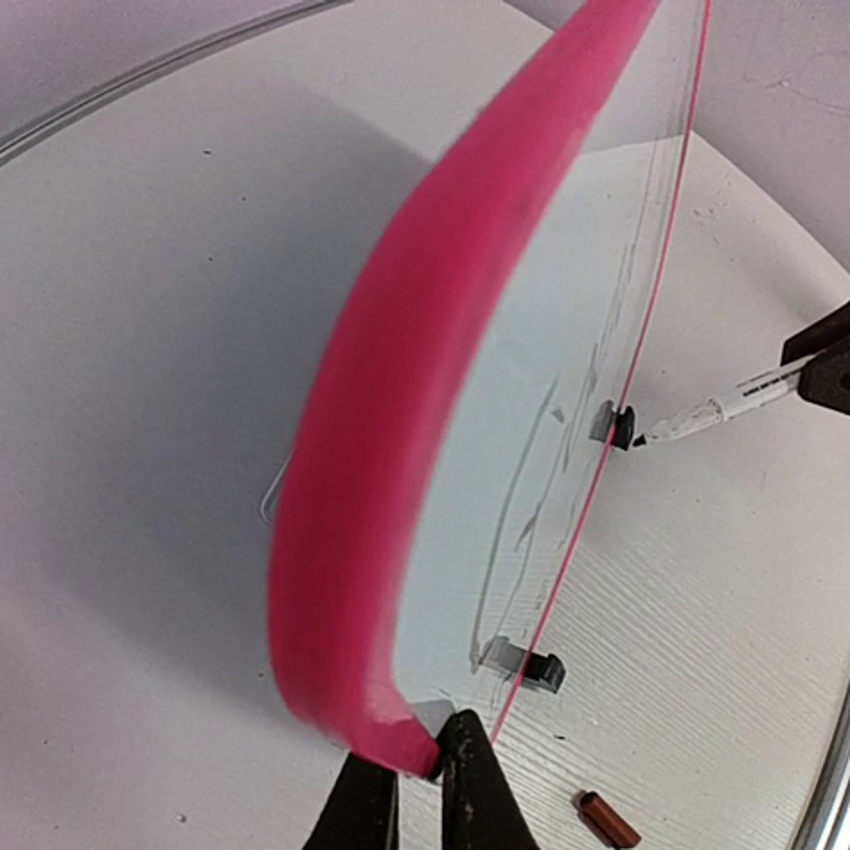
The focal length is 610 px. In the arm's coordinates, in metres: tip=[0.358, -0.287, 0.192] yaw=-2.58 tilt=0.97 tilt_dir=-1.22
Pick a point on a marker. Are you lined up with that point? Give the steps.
Marker: at (775, 385)
Spot straight below the gripper: (309, 723)
Gap right in the picture ≈ 0.136 m
Gap up in the picture ≈ 0.105 m
Picture right, in the arm's axes = (cos(yaw), sin(yaw)) = (cos(-2.58), sin(-2.58)) = (-0.846, -0.533)
Picture up, in the arm's axes = (-sin(yaw), cos(yaw)) = (0.533, -0.846)
Move = gap right × picture right + gap up × picture up = 0.136 × (-0.846, -0.533) + 0.105 × (0.533, -0.846) = (-0.059, -0.161) m
Target = tip + move = (0.358, -0.287) + (-0.059, -0.161) = (0.299, -0.448) m
Distance to move = √((-0.059)² + (-0.161)²) = 0.171 m
Lined up (within 0.02 m)? 0.171 ≥ 0.02, so no
